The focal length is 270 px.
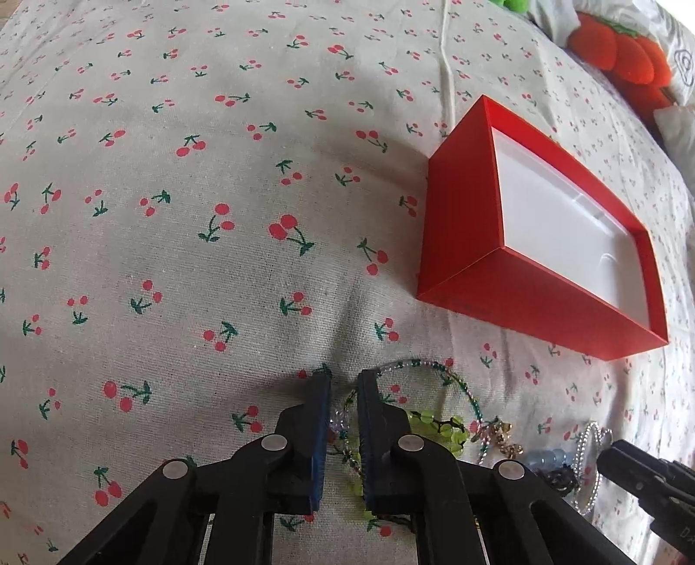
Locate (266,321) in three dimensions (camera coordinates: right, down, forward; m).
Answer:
(-0.030, 0.011, 0.115)

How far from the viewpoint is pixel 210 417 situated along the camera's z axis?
0.329ft

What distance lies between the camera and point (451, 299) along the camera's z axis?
13.5 centimetres

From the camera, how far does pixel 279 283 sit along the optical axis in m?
0.120

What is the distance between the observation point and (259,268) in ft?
0.389

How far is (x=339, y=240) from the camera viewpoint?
132mm

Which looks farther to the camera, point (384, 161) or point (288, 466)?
point (384, 161)

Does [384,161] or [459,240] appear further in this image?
[384,161]

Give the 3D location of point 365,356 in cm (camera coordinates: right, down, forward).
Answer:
(0.7, 2.5, 12.4)

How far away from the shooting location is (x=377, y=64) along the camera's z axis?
182 millimetres

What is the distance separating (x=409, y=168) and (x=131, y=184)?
0.141 m

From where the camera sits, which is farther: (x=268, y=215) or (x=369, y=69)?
(x=369, y=69)

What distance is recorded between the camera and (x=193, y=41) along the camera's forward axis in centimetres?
14.8

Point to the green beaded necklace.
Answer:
(439, 424)

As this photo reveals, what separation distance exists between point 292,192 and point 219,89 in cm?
8.6

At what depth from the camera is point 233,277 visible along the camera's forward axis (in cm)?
11.5

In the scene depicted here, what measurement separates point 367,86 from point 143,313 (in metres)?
0.178

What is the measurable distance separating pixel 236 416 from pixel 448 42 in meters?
0.340
